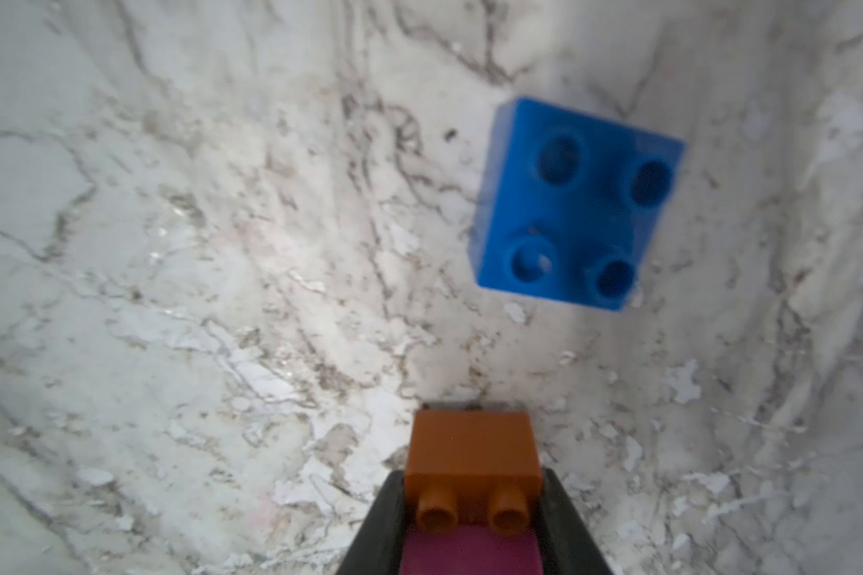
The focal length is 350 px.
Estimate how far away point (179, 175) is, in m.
0.072
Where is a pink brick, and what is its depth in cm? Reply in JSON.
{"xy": [468, 555], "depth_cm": 7.4}
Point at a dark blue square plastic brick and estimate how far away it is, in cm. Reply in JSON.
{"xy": [580, 175], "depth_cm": 5.6}
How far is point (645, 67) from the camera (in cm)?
7.3
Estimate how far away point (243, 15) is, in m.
0.063
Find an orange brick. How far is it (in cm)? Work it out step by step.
Position in the image: (472, 470)
Opposite edges: (405, 470), (542, 474)
Size in the image = √((542 - 405)² + (474 - 470)²) = 137 px
Real size ≈ 3.0 cm
Depth = focal length · real size / size in the image = 350 · 3.0 / 137 = 7.7 cm
